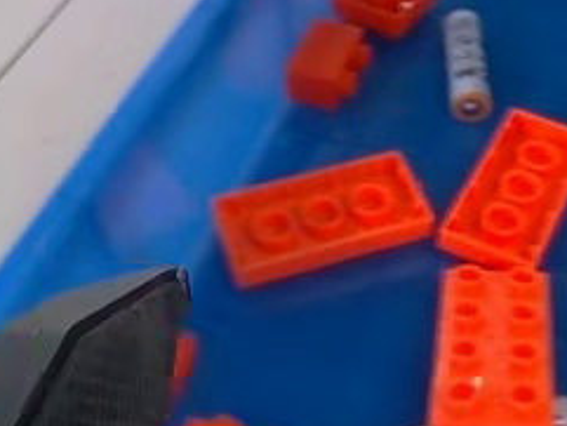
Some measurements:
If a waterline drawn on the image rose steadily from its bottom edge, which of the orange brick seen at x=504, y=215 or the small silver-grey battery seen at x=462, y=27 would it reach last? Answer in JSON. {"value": "the small silver-grey battery"}
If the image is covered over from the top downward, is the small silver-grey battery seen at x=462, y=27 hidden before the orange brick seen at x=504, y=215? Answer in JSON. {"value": "yes"}
